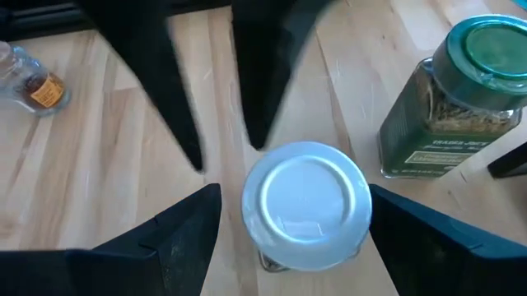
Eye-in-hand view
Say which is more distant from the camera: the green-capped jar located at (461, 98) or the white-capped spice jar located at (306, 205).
the green-capped jar

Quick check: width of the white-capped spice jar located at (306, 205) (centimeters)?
approximately 4.4 cm

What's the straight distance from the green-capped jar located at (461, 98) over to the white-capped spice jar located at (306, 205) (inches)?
approximately 3.4 in

